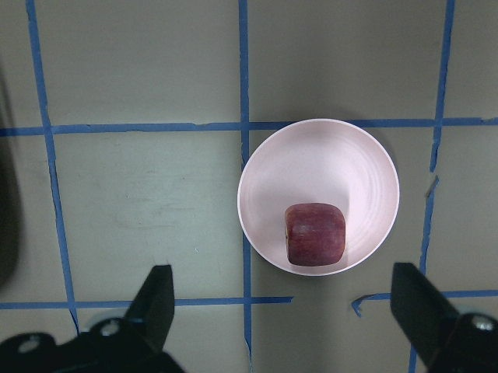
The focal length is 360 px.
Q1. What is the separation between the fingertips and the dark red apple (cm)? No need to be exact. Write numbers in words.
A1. twenty-four centimetres

